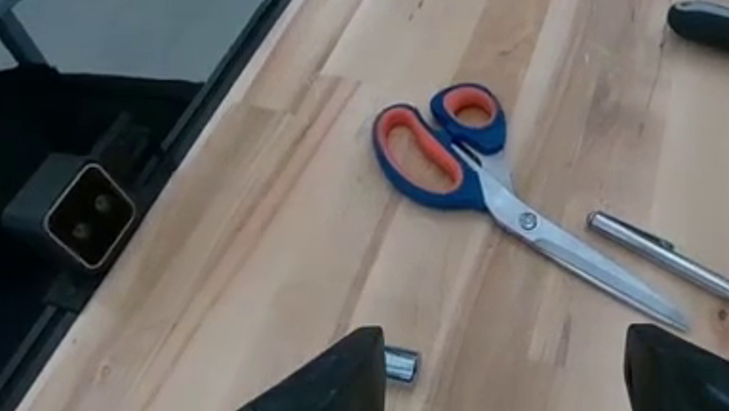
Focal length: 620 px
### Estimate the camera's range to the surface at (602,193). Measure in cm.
31.9 cm

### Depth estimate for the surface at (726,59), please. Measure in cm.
35.9 cm

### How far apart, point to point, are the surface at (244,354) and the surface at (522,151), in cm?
18.5 cm

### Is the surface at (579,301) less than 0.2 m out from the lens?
no

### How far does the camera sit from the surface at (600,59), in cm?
37.7 cm

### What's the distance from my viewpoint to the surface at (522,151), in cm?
34.6 cm

